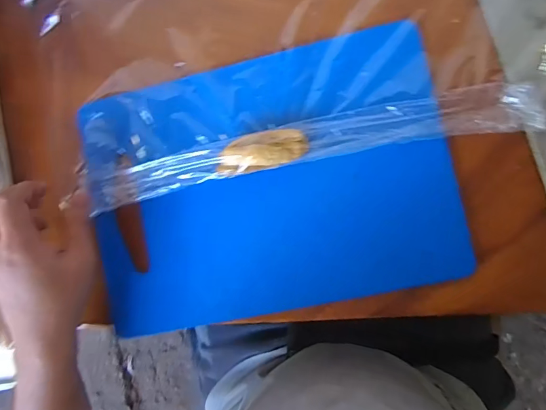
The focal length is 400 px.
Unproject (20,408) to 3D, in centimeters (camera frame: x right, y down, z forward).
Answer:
(-21.4, 17.2, 33.9)

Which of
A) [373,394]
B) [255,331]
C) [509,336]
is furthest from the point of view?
[509,336]

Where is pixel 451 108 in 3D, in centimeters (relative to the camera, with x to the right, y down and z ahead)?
(15.6, -8.5, 35.1)

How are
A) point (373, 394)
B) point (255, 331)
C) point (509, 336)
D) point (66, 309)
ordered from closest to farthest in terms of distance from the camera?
point (66, 309)
point (373, 394)
point (255, 331)
point (509, 336)

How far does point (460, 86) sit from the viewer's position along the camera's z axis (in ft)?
1.15

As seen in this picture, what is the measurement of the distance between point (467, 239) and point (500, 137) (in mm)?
95

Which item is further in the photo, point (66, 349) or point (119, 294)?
point (119, 294)

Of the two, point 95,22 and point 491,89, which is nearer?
point 491,89

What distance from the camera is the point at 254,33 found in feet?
1.26

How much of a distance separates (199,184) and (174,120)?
70mm

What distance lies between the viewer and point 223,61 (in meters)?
0.39

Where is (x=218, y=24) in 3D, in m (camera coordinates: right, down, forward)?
(-0.054, -0.179, 0.397)

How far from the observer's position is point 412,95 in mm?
358

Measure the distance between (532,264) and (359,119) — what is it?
194 mm

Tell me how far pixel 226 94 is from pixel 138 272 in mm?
193

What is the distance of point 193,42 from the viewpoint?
15.78 inches

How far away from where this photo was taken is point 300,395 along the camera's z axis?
1.303 ft

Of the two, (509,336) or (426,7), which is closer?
(426,7)

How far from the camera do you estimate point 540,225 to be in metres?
0.34

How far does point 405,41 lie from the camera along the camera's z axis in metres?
0.36

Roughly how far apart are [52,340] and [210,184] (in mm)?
186

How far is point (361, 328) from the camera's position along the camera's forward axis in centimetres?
58.3
